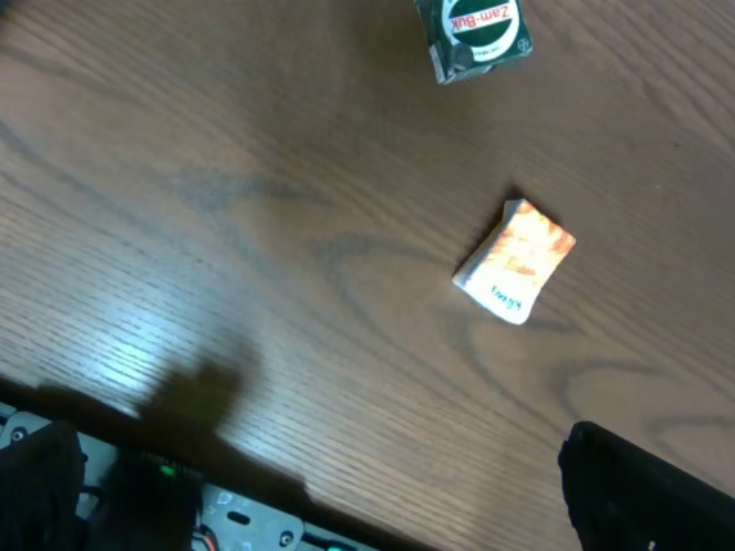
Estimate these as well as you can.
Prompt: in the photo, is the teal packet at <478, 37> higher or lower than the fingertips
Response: In the photo, the teal packet at <478, 37> appears higher than the fingertips.

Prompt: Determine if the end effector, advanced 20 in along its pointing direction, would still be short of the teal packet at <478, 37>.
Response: no

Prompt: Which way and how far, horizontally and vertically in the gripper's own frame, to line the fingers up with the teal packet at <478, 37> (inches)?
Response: Shift 4.2 in to the right and 2.8 in up.

